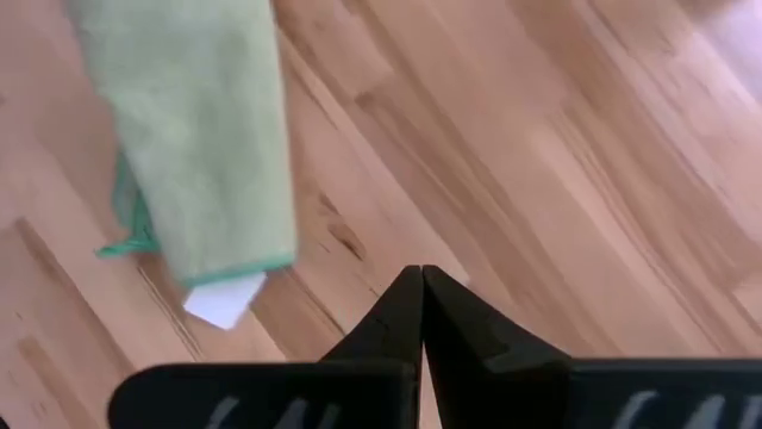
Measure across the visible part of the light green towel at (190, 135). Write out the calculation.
True size: about 11.2 cm
Edges: (122, 144), (285, 123)
Size in the image = sqrt((285 - 122)^2 + (144 - 123)^2) = 164 px
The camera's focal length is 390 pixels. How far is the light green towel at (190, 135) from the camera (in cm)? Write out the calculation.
Depth = focal length * true size / size in the image = 390 * 11.2 / 164 = 26.6 cm
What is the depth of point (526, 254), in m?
0.26
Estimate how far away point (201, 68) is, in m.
0.26
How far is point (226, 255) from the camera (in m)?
0.26
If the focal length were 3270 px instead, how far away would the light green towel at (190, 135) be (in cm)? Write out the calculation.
Depth = focal length * true size / size in the image = 3270 * 11.2 / 164 = 223.3 cm
